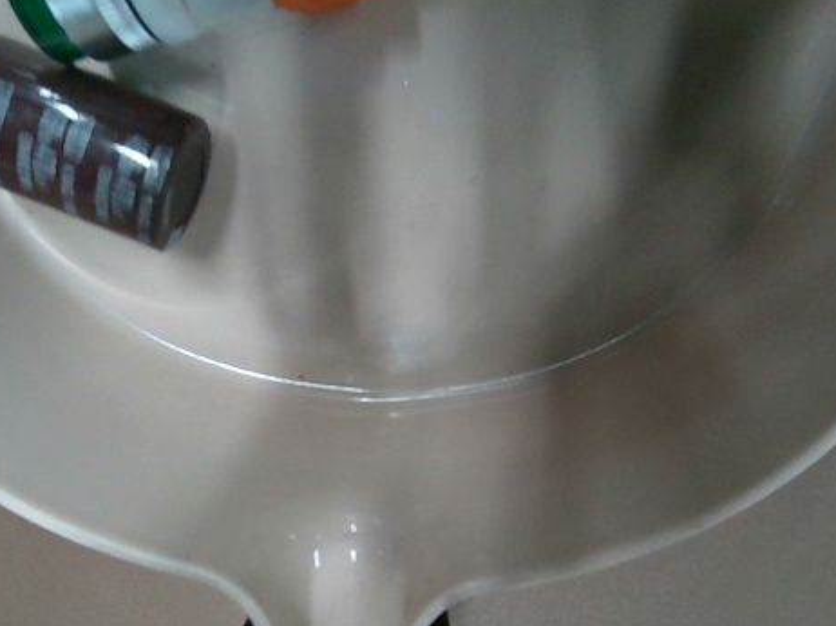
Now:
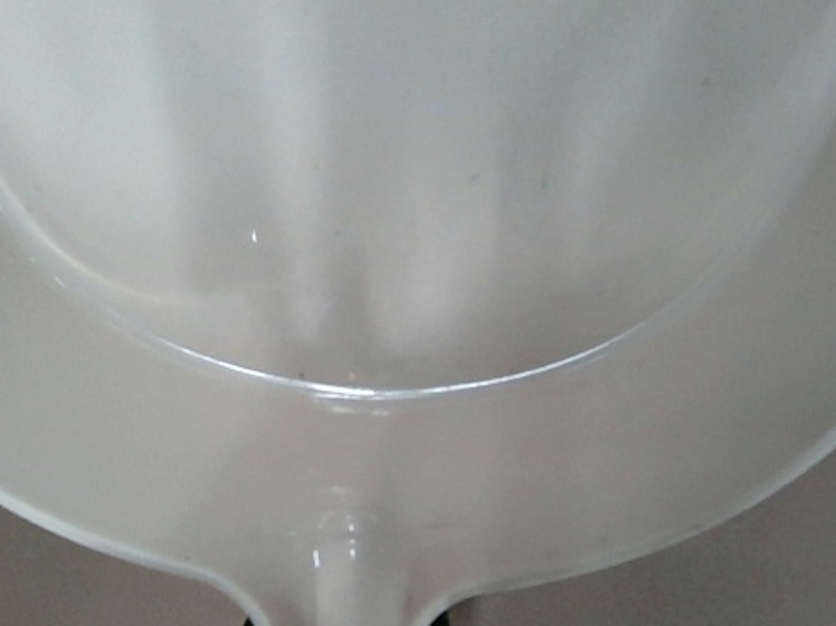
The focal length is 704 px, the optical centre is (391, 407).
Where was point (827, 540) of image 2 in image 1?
out of view
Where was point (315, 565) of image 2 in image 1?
moved
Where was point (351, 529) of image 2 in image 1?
moved
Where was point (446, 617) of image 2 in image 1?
on the gripper
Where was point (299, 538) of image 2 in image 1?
moved
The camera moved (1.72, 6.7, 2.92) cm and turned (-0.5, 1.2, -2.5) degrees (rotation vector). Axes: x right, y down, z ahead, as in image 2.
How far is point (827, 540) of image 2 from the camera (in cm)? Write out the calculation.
Match in image 1: out of view, so can't triangulate
Estimated depth: about 19.1 cm
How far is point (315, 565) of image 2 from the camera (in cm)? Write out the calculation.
Match in image 1: it moved, so can't triangulate
Estimated depth: about 14.6 cm
